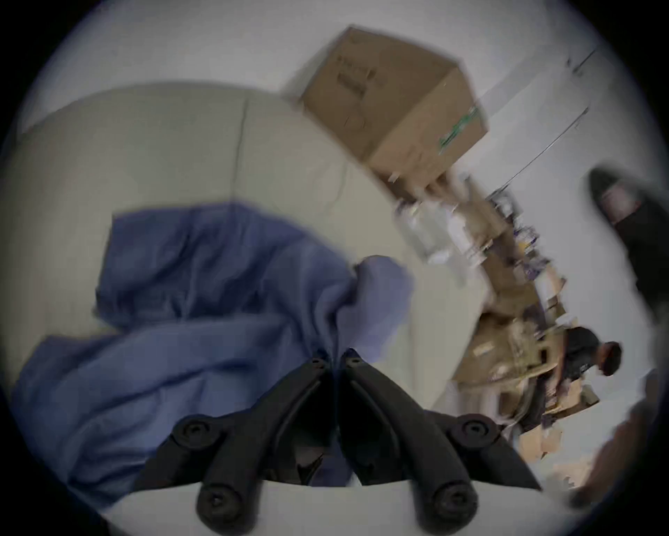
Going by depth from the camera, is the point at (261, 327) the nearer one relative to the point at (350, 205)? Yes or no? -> Yes
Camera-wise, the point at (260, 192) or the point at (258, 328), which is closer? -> point at (258, 328)
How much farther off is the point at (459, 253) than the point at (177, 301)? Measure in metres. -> 0.369
